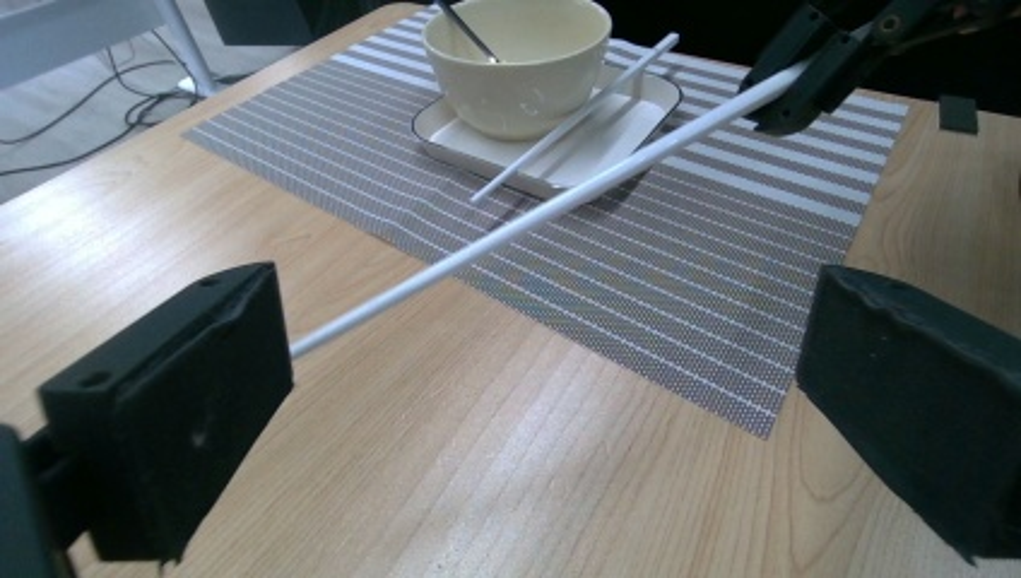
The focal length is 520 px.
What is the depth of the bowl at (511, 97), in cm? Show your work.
Physical span ≈ 10.3 cm
Opposite edges: (434, 69), (600, 69)
Span in the image = 600 - 434 = 166 px
Distance = focal length * physical span / span in the image = 520 * 10.3 / 166 = 32.3 cm
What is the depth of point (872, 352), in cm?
7.3
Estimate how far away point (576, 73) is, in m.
0.312
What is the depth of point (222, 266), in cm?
29.7
